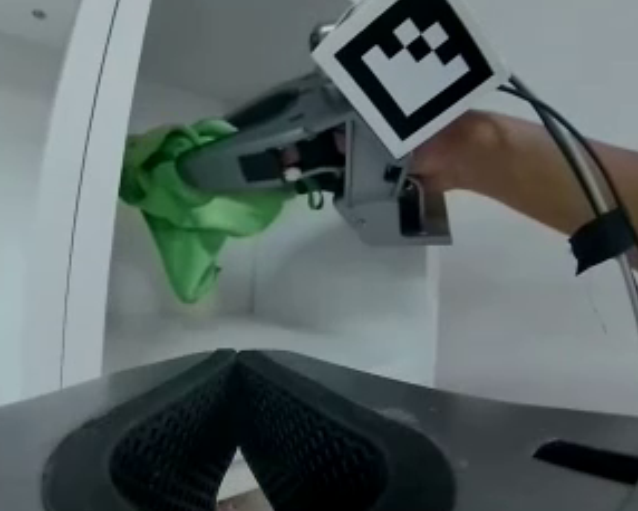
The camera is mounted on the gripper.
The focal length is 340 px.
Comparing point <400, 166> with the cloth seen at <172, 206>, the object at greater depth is the cloth seen at <172, 206>.
